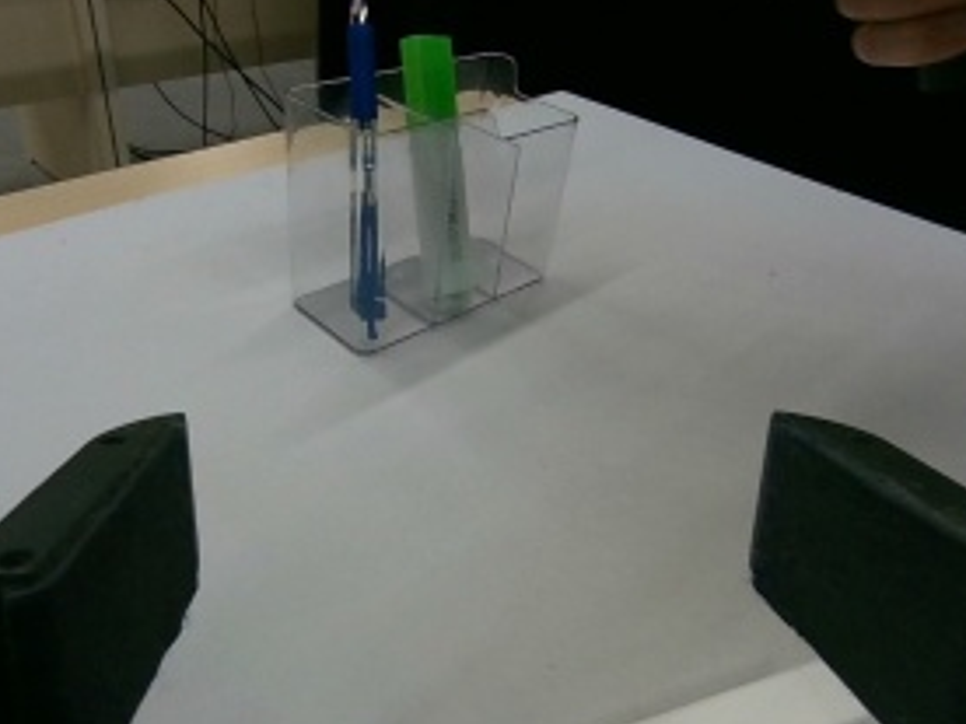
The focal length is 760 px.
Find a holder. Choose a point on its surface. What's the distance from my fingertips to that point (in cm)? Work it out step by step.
Where the fingertips would meet: pixel (480, 452), depth ≈ 11.4 cm
Holder: pixel (470, 169), depth ≈ 31.9 cm
Ahead = object depth - fingertip depth = 31.9 - 11.4 = 20.5 cm
Right of the fingertips ≈ 1.3 cm
Down from the fingertips ≈ -10.5 cm
Total distance = sqrt(ahead^2 + right^2 + down^2) = sqrt(20.5^2 + 1.3^2 + (-10.5)^2) = 23.1 cm
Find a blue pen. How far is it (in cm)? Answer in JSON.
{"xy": [369, 267], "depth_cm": 31.6}
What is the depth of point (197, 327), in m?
0.351
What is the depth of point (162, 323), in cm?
35.1
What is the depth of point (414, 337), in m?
0.357
